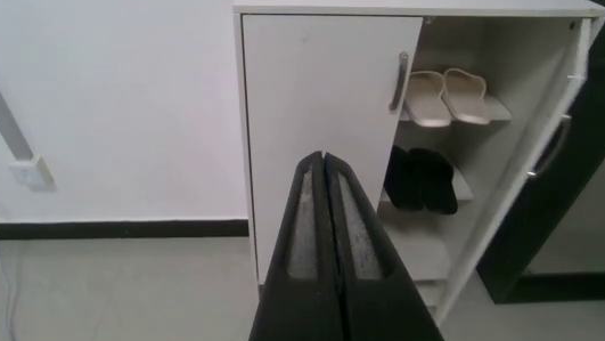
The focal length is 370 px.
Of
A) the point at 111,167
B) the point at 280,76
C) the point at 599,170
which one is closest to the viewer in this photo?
the point at 280,76

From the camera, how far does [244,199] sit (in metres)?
1.026

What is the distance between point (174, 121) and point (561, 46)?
0.735 meters

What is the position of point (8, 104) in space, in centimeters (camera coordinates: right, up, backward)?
(-64.1, 14.4, -78.8)

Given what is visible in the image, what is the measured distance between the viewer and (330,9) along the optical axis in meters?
0.454

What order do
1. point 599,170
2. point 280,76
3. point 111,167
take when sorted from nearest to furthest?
point 280,76 → point 599,170 → point 111,167

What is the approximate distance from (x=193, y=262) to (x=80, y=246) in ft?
1.117

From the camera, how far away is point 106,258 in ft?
3.369

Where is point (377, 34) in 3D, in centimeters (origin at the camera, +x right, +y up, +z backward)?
(9.6, 17.5, -48.7)

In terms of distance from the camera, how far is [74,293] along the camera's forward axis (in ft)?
3.105

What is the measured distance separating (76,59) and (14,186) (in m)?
0.441

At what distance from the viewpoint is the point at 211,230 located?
107.8cm

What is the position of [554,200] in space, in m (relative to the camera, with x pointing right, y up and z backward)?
(0.508, -0.060, -0.757)

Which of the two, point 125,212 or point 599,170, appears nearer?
point 599,170

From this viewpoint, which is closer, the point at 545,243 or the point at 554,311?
the point at 545,243

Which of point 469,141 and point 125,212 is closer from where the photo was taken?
point 469,141

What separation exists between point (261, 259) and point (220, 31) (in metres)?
0.461

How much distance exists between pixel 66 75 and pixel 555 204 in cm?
103.4

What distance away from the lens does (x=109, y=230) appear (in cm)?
104.9

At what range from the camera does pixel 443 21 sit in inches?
29.85

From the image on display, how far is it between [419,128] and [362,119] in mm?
398

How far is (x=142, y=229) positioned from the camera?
105.5cm

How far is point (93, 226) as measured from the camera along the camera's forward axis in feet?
3.396
